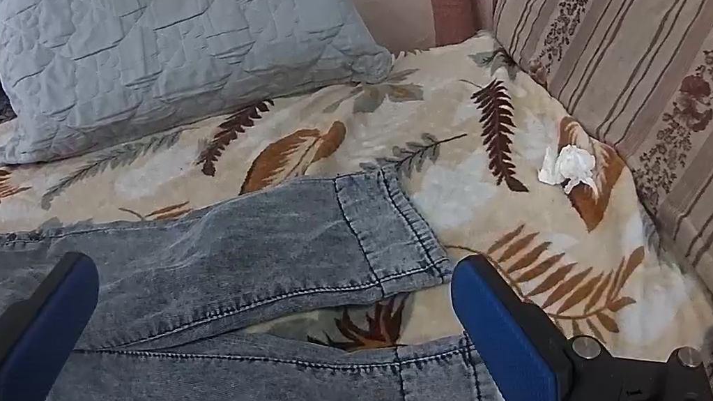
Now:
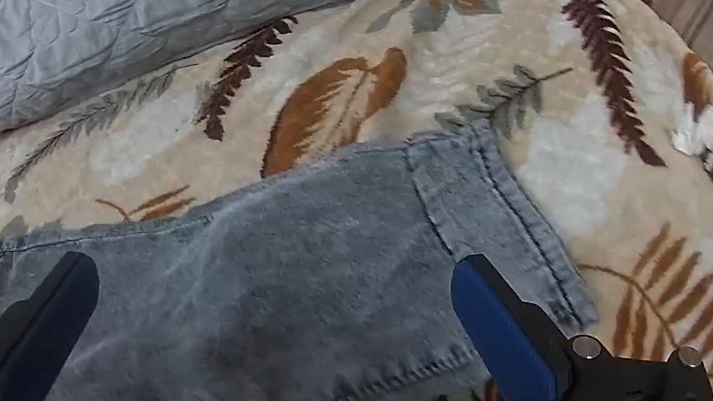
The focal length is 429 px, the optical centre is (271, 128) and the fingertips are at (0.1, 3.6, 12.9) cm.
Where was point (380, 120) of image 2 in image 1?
[321, 165]
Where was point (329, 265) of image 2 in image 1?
[277, 231]
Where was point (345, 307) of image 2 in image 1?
[284, 250]
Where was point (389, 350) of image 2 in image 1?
[309, 274]
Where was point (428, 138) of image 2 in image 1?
[350, 173]
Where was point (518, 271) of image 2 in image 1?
[399, 245]
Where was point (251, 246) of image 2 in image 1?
[229, 220]
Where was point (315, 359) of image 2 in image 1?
[263, 273]
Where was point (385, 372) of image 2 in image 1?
[305, 285]
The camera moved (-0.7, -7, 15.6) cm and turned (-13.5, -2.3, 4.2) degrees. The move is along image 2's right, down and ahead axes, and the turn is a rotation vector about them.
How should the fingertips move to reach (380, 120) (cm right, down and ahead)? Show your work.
Same point in image 1: (321, 165)
Lens distortion: small
Without the rotation = (321, 165) rotated by (13.5, 2.3, -4.2) degrees = (338, 59)
Disparity in y = 59 - 120 = -61 px
Pixels from centre = 59 - 128 = -69 px
Depth = (focal length × move down - pixels from centre × move ahead) / disparity = (429 × (-7) - (-69) × 15.6) / (-61) = (-3003 - (-1076.4)) / (-61) = -1926.6 / (-61) = 31.6 cm
Right of the camera ≈ 8.2 cm
Down from the camera ≈ -0.6 cm
Offset = (right, down, depth) - fingertips = (8.2, -0.6, 31.6) - (0.1, 3.6, 12.9) = (8.1, -4.2, 18.7) cm
Is that point where the fingertips would close? no
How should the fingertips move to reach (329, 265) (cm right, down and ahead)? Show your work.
Same point in image 1: (277, 231)
Lens distortion: small
Without the rotation = (277, 231) rotated by (13.5, 2.3, -4.2) degrees = (298, 127)
Disparity in y = 127 - 265 = -138 px
Pixels from centre = 127 - 128 = -1 px
Depth = (focal length × move down - pixels from centre × move ahead) / disparity = (429 × (-7) - (-1) × 15.6) / (-138) = (-3003 - (-15.6)) / (-138) = -2987.4 / (-138) = 21.6 cm
Right of the camera ≈ 3.0 cm
Down from the camera ≈ 7.2 cm
Offset = (right, down, depth) - fingertips = (3.0, 7.2, 21.6) - (0.1, 3.6, 12.9) = (2.9, 3.6, 8.7) cm
Is that point where the fingertips would close? no
